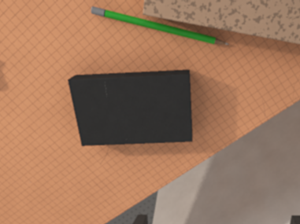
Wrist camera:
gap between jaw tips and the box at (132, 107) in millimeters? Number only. 192
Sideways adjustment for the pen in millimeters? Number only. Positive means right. -49
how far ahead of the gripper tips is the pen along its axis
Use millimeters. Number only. 197
